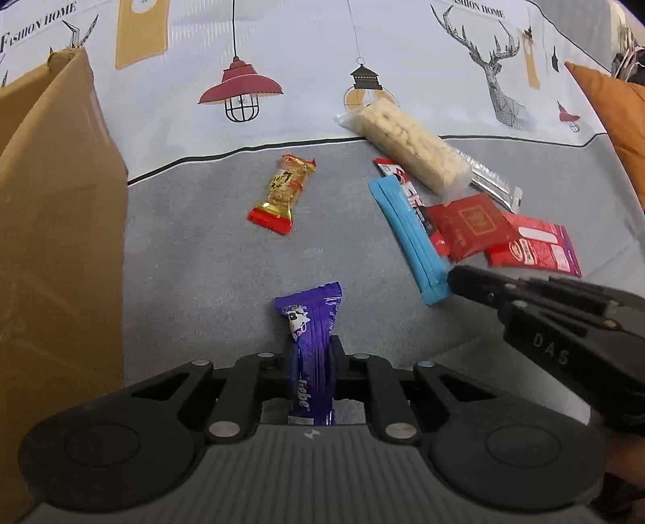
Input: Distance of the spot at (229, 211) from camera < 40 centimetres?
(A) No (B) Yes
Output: B
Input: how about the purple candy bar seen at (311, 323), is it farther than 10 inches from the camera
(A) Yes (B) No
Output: B
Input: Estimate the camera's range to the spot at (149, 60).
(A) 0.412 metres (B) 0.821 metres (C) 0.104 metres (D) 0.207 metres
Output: D
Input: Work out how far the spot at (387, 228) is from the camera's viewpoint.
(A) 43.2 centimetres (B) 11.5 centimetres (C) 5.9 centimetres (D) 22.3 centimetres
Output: D
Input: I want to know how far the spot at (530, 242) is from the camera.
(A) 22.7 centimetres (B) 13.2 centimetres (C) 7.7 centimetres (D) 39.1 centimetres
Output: A
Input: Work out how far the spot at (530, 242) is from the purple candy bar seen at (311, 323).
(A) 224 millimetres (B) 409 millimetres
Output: A
